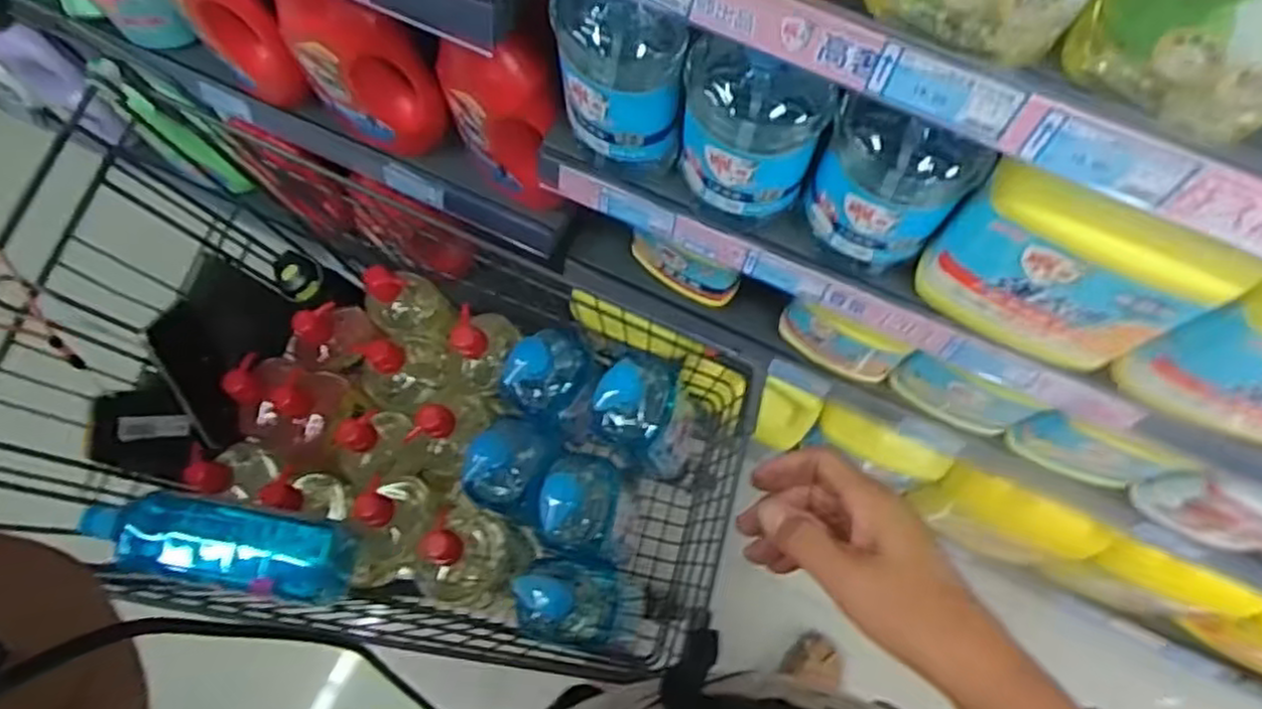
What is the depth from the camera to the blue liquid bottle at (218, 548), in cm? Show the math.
Edges: (82, 516), (353, 569)
True size across the view ≈ 28.0 cm
Apparent size = √((353 - 82)² + (569 - 516)²) = 276 px
Focal length ≈ 760 px
Distance = focal length × true size / apparent size = 760 × 28.0 / 276 = 77.1 cm
